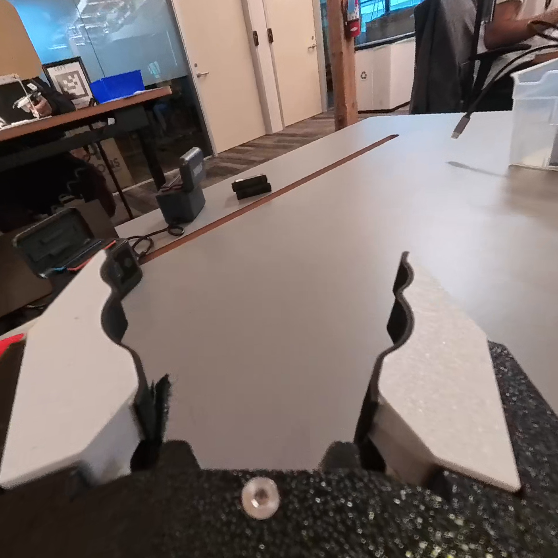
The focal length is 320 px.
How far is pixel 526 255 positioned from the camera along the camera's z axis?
273 mm

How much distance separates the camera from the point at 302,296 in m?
0.277

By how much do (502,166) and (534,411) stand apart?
17.98 inches

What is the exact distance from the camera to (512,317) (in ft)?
0.732

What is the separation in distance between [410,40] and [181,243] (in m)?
4.789

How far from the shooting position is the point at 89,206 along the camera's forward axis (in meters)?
0.435

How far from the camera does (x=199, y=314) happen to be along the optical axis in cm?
28.1

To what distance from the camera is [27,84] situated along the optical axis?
4.861 feet

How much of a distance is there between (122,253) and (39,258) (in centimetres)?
7.4

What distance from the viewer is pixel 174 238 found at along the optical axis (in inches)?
16.86

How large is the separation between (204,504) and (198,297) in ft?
0.870

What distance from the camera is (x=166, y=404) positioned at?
207mm

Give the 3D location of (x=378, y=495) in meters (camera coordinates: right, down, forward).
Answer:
(0.015, 0.034, 0.051)

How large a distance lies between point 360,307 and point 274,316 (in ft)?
0.223

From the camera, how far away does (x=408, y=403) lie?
2.78 inches

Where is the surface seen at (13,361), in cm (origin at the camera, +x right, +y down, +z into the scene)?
(-6.4, 2.0, 7.2)

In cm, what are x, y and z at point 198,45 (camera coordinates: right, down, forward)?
(-93.7, -265.0, 354.9)

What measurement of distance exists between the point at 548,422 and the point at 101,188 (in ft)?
7.186
